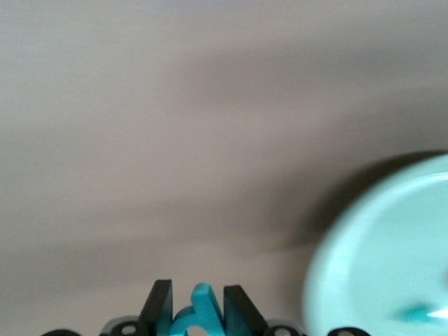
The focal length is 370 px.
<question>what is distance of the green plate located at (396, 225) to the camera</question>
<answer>24.9 centimeters</answer>
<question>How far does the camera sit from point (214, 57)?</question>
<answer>21.6 centimeters</answer>
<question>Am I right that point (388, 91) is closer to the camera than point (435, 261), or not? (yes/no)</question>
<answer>yes</answer>
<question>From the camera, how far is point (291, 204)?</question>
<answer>24.7 centimeters</answer>
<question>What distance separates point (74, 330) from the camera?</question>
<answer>27.5 centimeters</answer>
